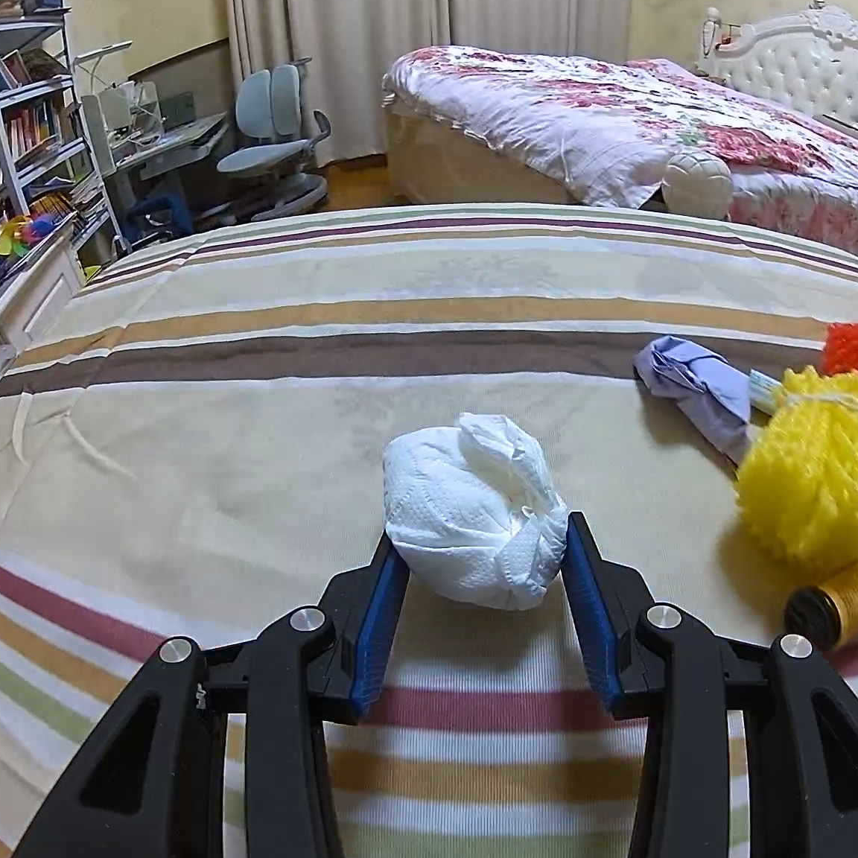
Operator: Estimate the camera's range to the white paper wad. Report lengths in meters.
Robot: In camera coordinates, the white paper wad has a depth of 0.102 m.
Operator: Tell me the width of the white paper wad in the real world. Report lengths in meters.
Robot: The white paper wad measures 0.045 m across.
